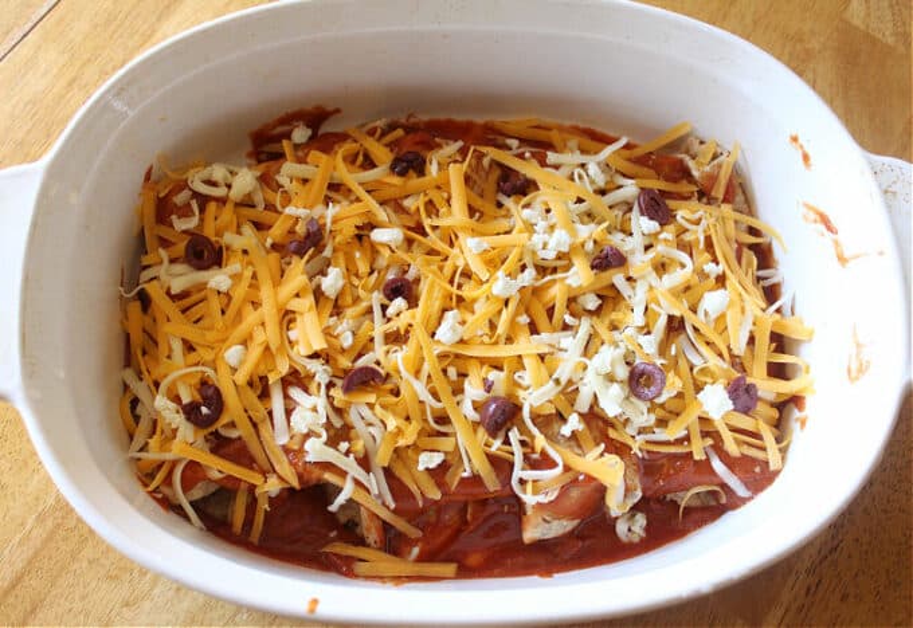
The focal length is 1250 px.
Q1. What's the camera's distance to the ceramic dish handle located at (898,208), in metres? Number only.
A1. 0.435

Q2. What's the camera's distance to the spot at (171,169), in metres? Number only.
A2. 0.475

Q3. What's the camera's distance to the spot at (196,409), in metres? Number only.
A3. 0.430

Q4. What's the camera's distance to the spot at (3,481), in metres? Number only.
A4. 0.457

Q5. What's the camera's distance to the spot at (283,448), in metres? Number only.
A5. 0.434

